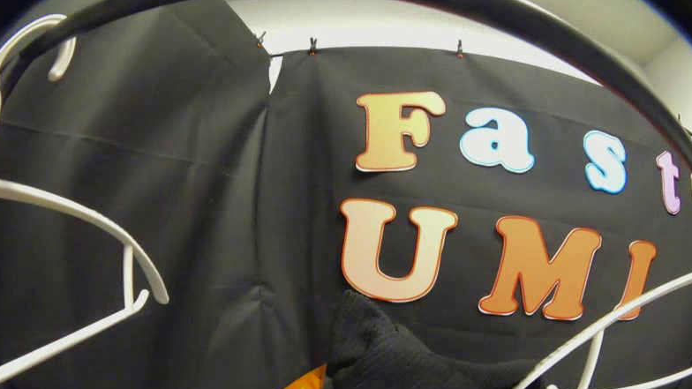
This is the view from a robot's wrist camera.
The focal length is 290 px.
pixel x=303, y=255 depth (from camera) ... 0.960 metres
viewer distance to pixel x=549, y=95 ... 0.814 metres
viewer distance to pixel x=388, y=310 ... 0.785 metres
